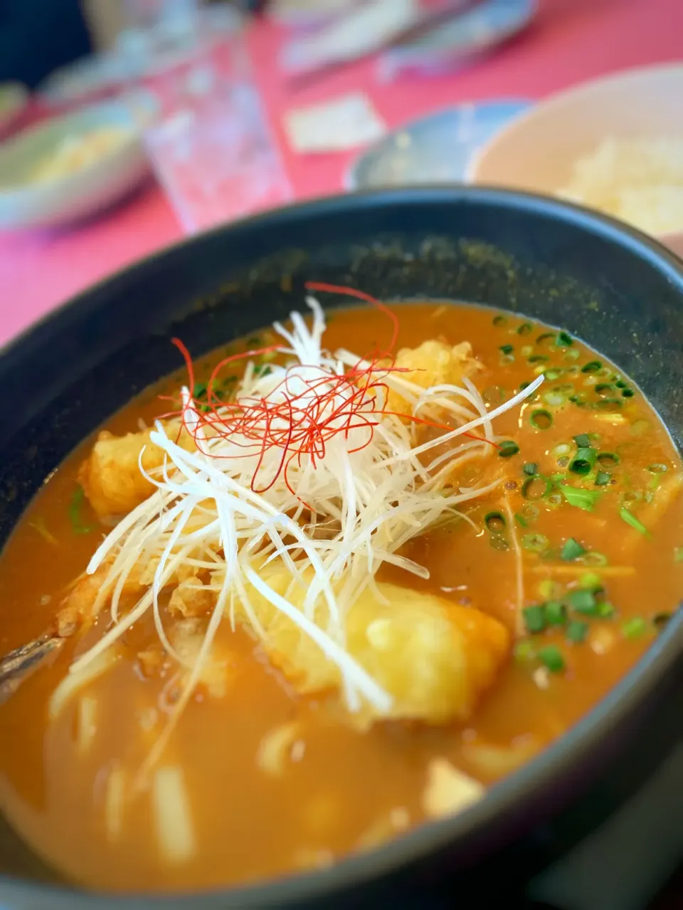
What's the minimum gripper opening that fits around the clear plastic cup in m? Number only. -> 0.065
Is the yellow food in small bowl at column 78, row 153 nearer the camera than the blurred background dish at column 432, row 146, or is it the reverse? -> blurred background dish
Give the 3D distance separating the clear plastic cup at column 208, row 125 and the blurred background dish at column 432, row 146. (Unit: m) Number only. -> 0.128
